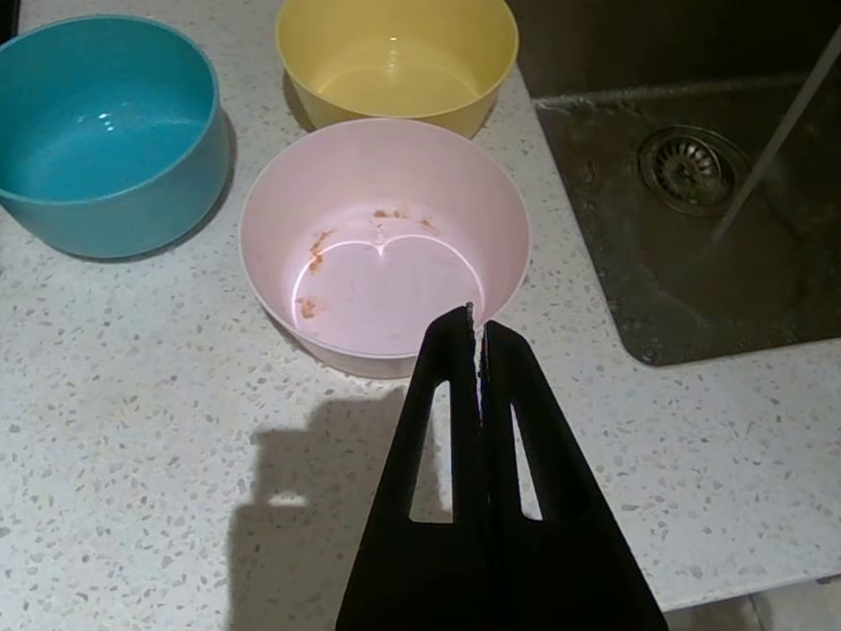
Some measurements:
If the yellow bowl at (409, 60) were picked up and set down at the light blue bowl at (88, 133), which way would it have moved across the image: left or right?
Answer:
left
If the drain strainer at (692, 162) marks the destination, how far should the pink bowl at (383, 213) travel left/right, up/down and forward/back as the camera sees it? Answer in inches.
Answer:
right 12.1, up 5.2, forward 13.3
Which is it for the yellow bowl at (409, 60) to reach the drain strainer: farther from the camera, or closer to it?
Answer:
farther
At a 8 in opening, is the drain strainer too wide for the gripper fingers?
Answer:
nope
